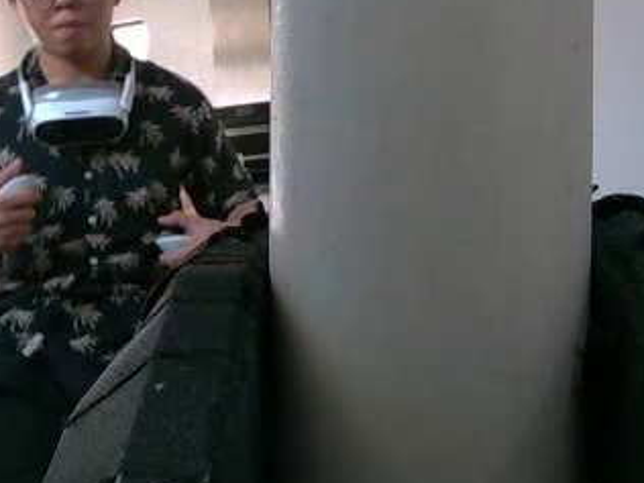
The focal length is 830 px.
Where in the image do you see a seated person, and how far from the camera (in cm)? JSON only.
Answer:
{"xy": [68, 253], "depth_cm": 128.5}

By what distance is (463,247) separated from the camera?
0.072m

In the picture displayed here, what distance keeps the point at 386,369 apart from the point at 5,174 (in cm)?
128.9

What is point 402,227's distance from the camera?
0.072 m

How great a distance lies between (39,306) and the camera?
1.271 metres

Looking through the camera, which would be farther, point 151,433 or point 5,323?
point 5,323

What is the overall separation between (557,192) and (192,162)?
1328 millimetres

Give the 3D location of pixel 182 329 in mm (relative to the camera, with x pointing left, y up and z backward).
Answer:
(12, -7, -74)

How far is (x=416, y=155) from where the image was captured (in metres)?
0.070

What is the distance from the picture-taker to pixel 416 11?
6.8 centimetres

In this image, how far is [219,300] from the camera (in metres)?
0.077

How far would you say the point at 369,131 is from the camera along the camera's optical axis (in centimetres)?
7.1

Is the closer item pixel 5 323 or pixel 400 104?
pixel 400 104

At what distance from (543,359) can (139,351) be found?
36 mm

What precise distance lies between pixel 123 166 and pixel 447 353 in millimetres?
1298

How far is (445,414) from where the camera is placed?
7.4 centimetres

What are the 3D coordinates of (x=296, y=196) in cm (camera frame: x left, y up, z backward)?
(0.2, 0.4, -7.7)
